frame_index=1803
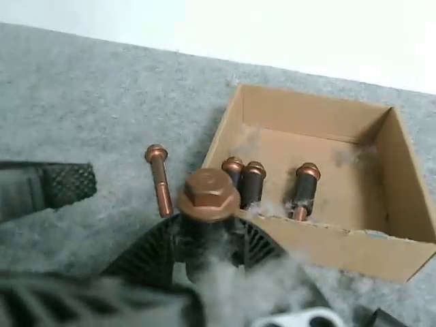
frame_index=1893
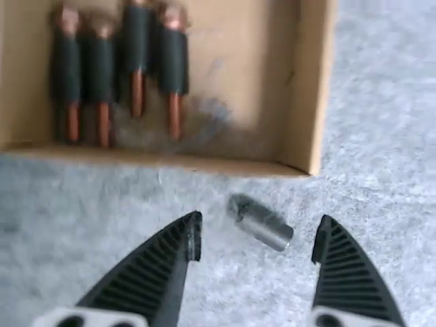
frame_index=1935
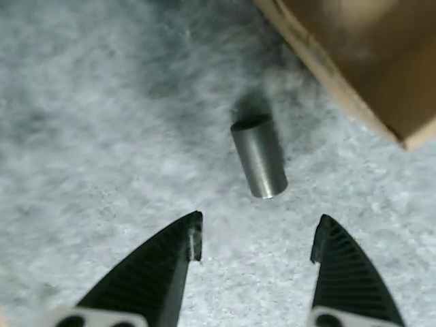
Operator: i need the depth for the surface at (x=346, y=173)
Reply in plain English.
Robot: Looking through the camera, the surface at (x=346, y=173) is about 15.5 cm away.
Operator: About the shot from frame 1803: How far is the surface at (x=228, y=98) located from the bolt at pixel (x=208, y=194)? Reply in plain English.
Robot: The surface at (x=228, y=98) and the bolt at pixel (x=208, y=194) are 30.7 cm apart.
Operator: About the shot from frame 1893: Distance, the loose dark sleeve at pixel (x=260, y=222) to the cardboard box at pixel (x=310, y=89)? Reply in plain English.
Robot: Measured in 3D, the distance from the loose dark sleeve at pixel (x=260, y=222) to the cardboard box at pixel (x=310, y=89) is 8.3 cm.
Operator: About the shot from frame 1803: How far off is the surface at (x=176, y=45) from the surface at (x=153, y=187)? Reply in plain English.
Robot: The 3D distance between the surface at (x=153, y=187) and the surface at (x=176, y=45) comes to 30.4 cm.
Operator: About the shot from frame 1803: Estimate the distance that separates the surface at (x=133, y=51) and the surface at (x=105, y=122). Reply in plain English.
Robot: Going straight from the surface at (x=133, y=51) to the surface at (x=105, y=122) covers 19.7 cm.
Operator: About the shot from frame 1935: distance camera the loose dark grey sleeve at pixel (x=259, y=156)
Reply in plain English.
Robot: The camera depth at the loose dark grey sleeve at pixel (x=259, y=156) is 13.3 cm.
